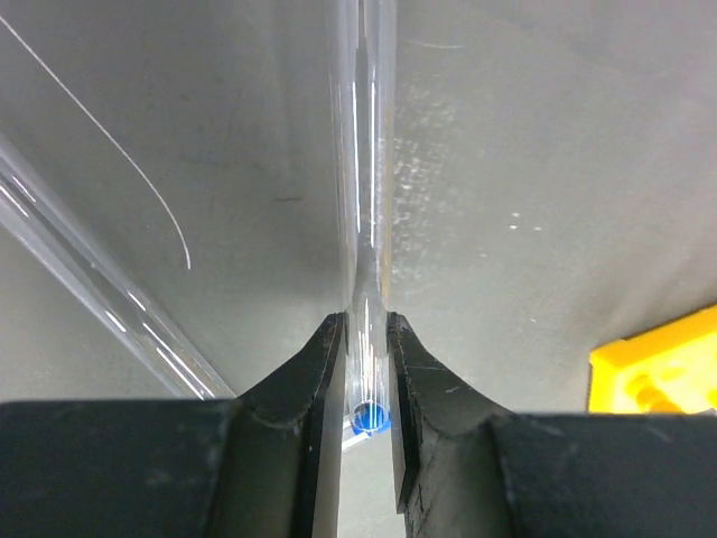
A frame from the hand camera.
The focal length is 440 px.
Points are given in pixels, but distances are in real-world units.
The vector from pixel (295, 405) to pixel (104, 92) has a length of 9.1 centimetres.
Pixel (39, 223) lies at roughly 11.9 centimetres from the camera.
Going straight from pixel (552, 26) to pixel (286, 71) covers 7.9 centimetres.
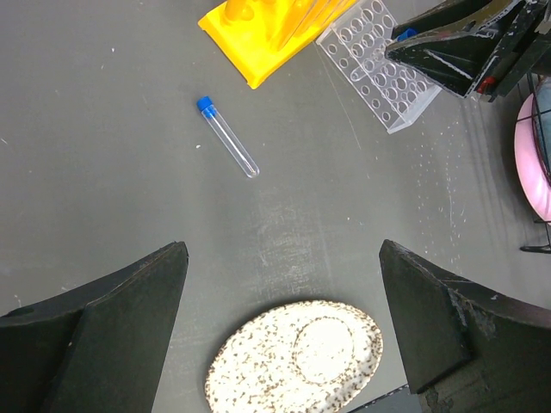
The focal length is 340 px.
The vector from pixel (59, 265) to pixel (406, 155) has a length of 36.2 centimetres.
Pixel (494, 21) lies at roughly 22.0 centimetres from the camera.
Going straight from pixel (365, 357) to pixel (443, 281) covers 28.0 centimetres.
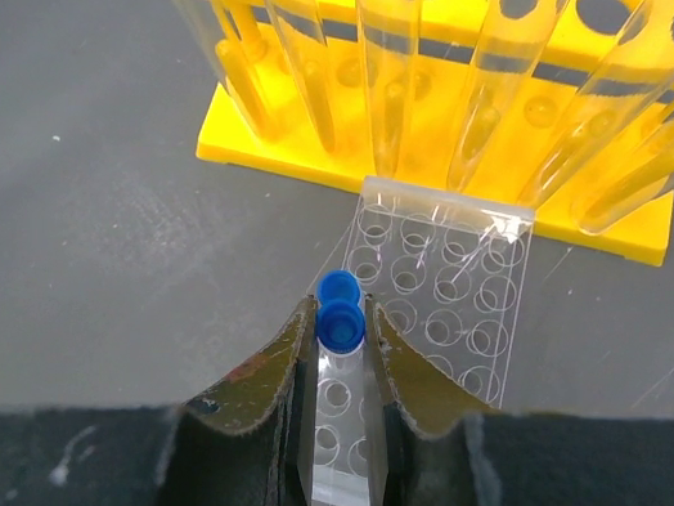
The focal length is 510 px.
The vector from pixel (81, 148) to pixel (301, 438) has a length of 24.5 centimetres.
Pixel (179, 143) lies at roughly 26.9 centimetres from the camera.
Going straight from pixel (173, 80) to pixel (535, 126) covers 19.3 centimetres.
